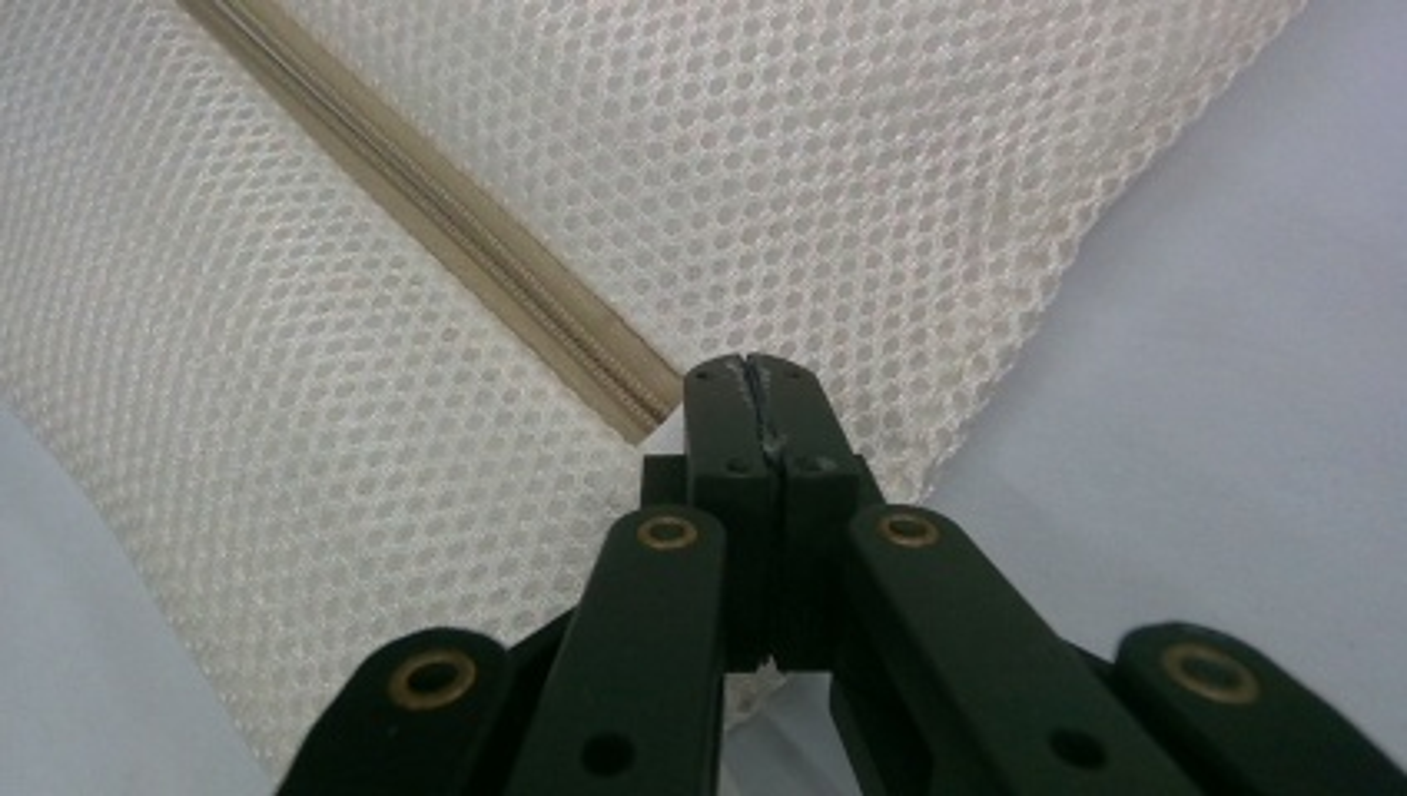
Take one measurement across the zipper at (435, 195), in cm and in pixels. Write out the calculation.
Actual size ≈ 1.3 cm
Edges: (407, 226), (462, 169)
Apparent size = √((462 - 407)² + (226 - 169)²) = 79 px
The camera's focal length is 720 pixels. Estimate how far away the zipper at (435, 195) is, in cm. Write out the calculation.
Distance = focal length · actual size / apparent size = 720 · 1.3 / 79 = 11.8 cm
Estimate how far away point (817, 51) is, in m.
0.12
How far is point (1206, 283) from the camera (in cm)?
11.5
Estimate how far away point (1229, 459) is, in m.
0.10
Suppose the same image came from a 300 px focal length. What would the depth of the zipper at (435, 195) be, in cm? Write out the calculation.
Distance = focal length · actual size / apparent size = 300 · 1.3 / 79 = 4.9 cm
